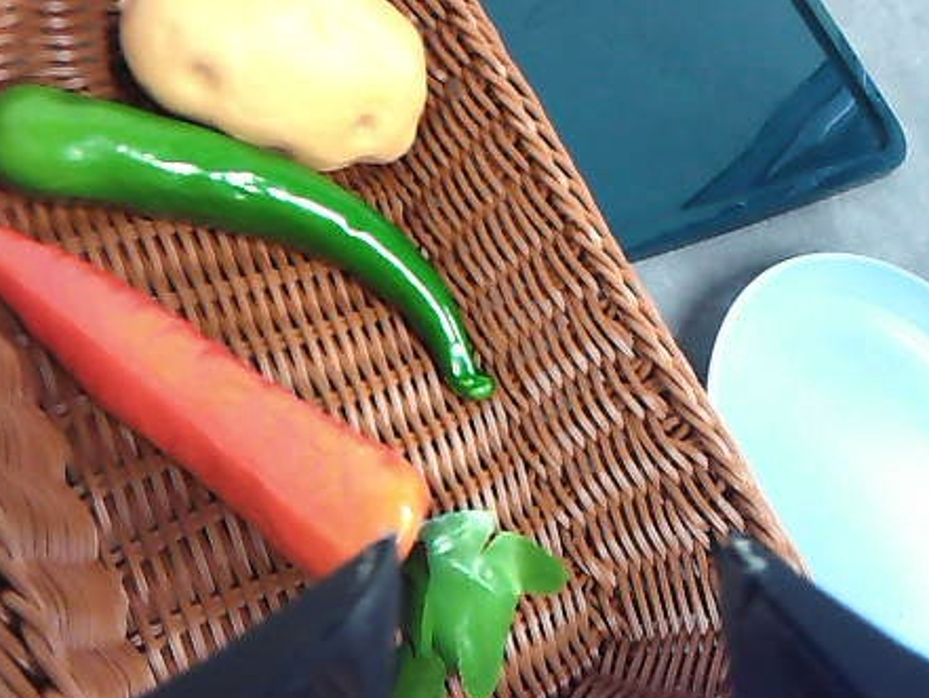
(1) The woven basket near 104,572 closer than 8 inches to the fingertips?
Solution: yes
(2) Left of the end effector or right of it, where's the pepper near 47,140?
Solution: left
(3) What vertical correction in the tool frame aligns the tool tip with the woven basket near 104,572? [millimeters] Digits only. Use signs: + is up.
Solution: -59
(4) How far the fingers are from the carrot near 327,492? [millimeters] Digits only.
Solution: 124
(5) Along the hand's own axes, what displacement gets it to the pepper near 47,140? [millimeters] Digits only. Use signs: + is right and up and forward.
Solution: (-139, 40, 151)
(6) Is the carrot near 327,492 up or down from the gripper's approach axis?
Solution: down
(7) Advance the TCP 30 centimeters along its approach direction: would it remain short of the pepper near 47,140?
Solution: no
